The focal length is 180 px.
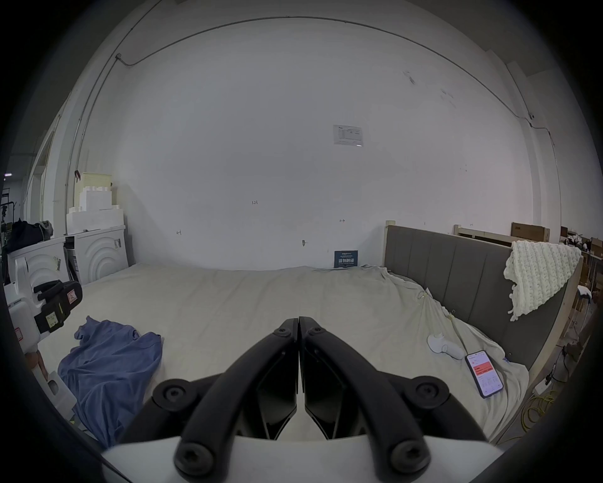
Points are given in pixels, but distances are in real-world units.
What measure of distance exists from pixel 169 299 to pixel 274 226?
0.807 m

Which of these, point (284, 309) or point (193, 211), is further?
point (193, 211)

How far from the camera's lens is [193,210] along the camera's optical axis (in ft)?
3.872

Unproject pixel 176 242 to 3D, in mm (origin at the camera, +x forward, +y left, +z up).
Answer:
(1208, 1010, -7)

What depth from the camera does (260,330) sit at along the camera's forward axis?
537 millimetres

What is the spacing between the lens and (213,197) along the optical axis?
1.173 m

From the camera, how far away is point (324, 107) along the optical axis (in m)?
1.092

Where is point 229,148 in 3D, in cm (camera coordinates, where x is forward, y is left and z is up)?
(112.2, 53.0, 68.5)

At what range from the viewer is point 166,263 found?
4.022 ft

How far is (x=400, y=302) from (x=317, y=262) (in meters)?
0.694

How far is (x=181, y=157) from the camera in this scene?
43.68 inches

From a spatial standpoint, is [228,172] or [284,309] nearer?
[284,309]

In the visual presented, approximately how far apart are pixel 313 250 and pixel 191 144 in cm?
127.5

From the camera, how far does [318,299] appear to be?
0.754 m

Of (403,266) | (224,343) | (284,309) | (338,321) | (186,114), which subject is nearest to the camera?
(224,343)

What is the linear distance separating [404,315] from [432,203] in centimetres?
115.7

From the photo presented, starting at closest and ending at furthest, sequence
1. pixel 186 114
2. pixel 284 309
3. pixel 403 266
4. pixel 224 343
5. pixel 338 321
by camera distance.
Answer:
pixel 224 343
pixel 338 321
pixel 284 309
pixel 403 266
pixel 186 114

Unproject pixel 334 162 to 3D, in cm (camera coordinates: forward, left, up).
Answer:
(116.8, -22.9, 55.9)

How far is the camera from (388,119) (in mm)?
1111

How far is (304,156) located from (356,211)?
0.533 meters

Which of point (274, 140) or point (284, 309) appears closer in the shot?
point (284, 309)

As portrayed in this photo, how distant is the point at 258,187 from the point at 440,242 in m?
1.127

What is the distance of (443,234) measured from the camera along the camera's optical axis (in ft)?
2.019
